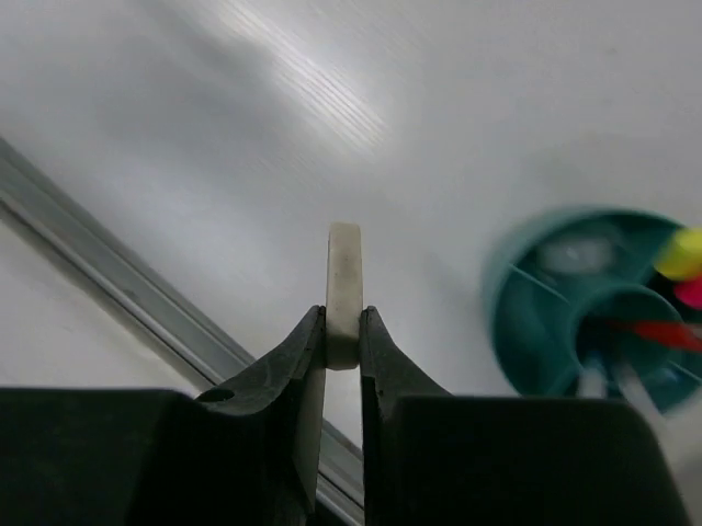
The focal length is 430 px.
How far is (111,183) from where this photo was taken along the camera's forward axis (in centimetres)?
40.4

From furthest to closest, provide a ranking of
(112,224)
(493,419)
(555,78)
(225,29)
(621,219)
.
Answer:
1. (112,224)
2. (225,29)
3. (555,78)
4. (621,219)
5. (493,419)

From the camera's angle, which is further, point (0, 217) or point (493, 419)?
point (0, 217)

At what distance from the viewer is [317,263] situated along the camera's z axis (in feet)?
1.28

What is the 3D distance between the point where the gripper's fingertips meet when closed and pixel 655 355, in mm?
214

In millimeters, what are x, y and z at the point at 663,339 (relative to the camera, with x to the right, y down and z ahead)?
(173, 45, 244)

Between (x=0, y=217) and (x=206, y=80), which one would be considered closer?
(x=206, y=80)

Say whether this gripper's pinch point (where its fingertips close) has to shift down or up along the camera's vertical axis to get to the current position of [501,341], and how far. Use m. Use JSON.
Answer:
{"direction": "down", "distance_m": 0.040}

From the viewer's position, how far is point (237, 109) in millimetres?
375

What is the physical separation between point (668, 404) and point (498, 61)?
0.28 m

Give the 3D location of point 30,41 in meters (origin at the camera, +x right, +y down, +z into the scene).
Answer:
(-0.302, -0.200, 0.389)

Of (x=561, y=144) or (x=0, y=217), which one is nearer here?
(x=561, y=144)

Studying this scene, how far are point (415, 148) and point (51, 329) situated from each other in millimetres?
408

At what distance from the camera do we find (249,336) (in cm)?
41.4

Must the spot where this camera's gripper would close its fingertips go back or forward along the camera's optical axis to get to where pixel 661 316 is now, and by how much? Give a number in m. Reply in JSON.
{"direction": "forward", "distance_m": 0.103}

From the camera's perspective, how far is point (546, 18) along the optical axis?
0.33 meters

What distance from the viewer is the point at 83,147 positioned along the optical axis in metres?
0.40

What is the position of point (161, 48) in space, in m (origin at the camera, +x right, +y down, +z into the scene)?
(-0.175, -0.186, 0.374)

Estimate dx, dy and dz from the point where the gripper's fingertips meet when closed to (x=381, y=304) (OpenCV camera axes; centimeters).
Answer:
(2.4, 2.1, 24.0)

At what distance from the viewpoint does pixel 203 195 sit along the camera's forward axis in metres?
0.39

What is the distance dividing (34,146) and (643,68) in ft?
1.76

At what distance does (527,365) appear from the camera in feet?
1.02

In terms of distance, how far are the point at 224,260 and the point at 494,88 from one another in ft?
0.91

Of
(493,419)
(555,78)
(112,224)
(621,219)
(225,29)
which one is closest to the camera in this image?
(493,419)

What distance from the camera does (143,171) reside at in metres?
0.40

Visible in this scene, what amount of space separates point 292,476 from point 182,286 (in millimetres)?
374

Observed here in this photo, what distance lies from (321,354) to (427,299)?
0.883 feet
